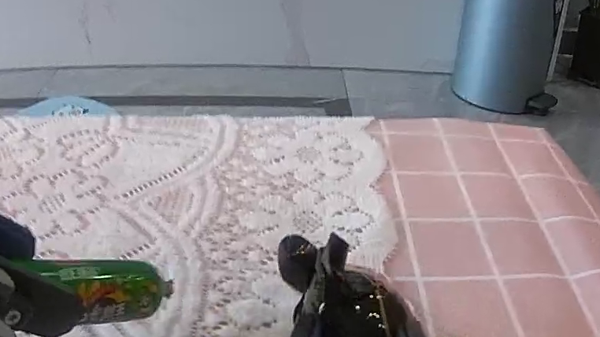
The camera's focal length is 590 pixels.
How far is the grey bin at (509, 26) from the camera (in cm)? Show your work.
True span ≈ 23.6 cm
Edges: (460, 22), (556, 33)
Span in pixels = √((556 − 460)² + (33 − 22)²) = 97 px
Distance from the camera = focal length × true span / span in pixels = 590 × 23.6 / 97 = 143.5 cm
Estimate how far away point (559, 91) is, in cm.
158.2
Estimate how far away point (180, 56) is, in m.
1.49
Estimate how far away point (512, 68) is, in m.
1.38
